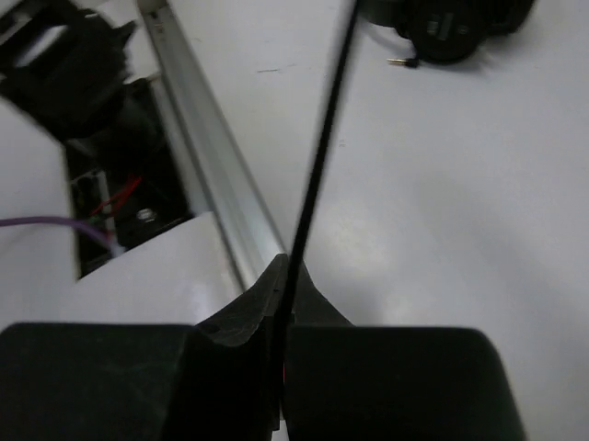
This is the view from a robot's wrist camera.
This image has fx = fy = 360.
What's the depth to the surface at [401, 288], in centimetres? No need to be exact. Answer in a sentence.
It's about 25 cm away.

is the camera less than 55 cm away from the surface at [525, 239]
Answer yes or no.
Yes

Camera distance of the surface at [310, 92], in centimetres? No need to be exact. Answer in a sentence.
It's roughly 35 cm from the lens.

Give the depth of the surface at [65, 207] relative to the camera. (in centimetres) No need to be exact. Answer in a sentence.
That's 34 cm.

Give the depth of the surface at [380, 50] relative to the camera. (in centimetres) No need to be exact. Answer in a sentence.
I'd estimate 35 cm.

